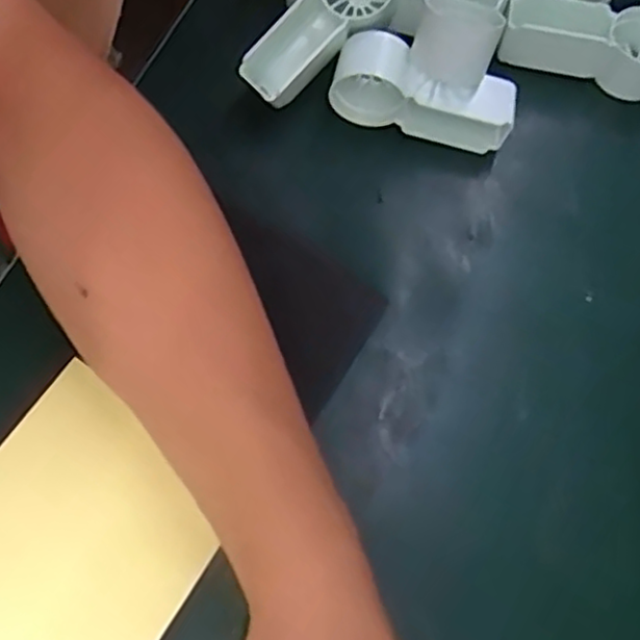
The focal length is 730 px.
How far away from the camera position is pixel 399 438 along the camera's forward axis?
0.330 meters

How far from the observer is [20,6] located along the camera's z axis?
281mm

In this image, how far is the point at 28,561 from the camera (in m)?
0.322

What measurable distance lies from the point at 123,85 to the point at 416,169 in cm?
15.8

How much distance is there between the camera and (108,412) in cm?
32.7

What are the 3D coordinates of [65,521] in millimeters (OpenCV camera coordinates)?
(-111, 87, 326)

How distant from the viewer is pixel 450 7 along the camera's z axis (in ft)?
1.173

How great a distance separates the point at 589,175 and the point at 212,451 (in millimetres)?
241

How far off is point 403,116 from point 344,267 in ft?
0.285

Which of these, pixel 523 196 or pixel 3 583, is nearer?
pixel 3 583

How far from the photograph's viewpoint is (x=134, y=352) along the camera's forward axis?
0.918ft

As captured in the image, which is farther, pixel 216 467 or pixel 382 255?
pixel 382 255

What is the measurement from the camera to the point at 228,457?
266 millimetres

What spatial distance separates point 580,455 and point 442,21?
0.712ft

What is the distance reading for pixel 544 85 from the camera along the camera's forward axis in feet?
1.331

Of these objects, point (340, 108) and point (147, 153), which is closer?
point (147, 153)

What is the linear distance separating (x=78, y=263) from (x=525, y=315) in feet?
0.667

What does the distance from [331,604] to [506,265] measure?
186 mm

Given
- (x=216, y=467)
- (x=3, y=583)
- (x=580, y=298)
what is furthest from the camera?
(x=580, y=298)

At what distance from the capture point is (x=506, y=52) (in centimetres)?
39.8

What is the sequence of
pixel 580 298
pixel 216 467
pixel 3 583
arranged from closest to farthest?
pixel 216 467, pixel 3 583, pixel 580 298

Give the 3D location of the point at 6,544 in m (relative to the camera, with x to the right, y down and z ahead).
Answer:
(-0.135, 0.096, 0.323)

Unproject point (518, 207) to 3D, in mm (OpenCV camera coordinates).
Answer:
(102, -58, 373)
